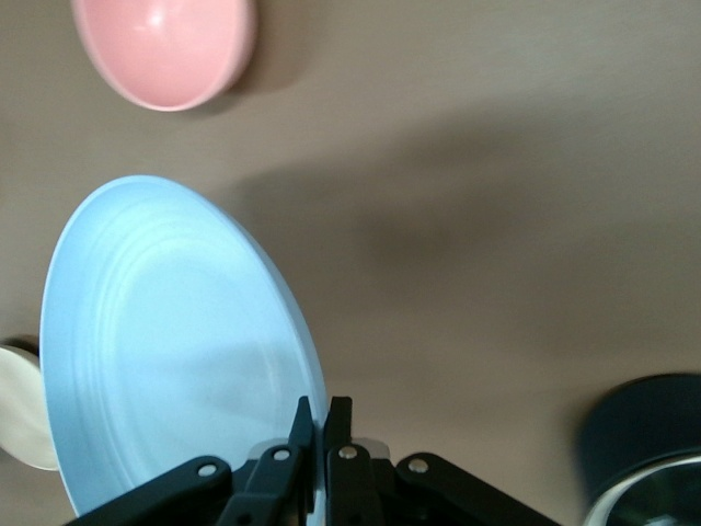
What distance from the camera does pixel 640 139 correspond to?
27.5 centimetres

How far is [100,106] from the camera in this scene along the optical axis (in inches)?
15.89

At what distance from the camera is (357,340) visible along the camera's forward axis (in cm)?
39.7

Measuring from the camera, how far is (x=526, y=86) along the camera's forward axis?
0.286 metres

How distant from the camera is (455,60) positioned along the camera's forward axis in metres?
0.294

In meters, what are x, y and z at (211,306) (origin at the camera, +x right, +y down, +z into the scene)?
(-0.068, 0.020, 0.205)

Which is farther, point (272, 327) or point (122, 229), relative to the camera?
point (122, 229)

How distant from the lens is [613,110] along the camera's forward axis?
27.4cm

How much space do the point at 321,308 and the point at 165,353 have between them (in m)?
0.186

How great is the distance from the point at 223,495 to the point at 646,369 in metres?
0.338

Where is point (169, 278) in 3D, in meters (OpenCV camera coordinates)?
(-0.093, 0.007, 0.213)

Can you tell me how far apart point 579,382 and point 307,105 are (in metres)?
0.315

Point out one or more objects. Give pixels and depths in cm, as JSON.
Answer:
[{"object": "blue plate", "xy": [165, 339], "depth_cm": 22.3}]

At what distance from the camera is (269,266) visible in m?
0.168

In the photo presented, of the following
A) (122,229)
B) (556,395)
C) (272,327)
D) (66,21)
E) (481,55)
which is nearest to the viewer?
(272,327)

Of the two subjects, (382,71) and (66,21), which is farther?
(66,21)

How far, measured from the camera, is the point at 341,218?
1.187ft

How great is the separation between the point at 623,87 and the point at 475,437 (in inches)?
12.09
